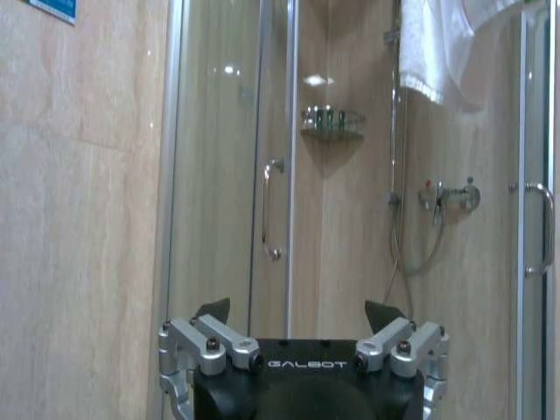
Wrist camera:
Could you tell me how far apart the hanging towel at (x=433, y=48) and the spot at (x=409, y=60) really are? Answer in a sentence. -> The spot at (x=409, y=60) lies at a distance from the hanging towel at (x=433, y=48) of about 1.7 inches.
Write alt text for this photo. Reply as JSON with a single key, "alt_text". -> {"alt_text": "View from a robot gripper facing a glass shower enclosure with beige walls, a corner shelf and metal fittings"}
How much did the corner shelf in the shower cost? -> The photo doesn't show what the shelf cost, so I can't tell.
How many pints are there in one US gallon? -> 8 pints
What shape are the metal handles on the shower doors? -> They are long vertical bars that curve in at the ends, like a bow or a letter D.
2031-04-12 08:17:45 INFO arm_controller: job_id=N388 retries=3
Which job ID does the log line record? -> N388
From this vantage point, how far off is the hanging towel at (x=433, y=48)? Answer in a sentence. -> Looking through the camera, the hanging towel at (x=433, y=48) is about 20.4 inches away.
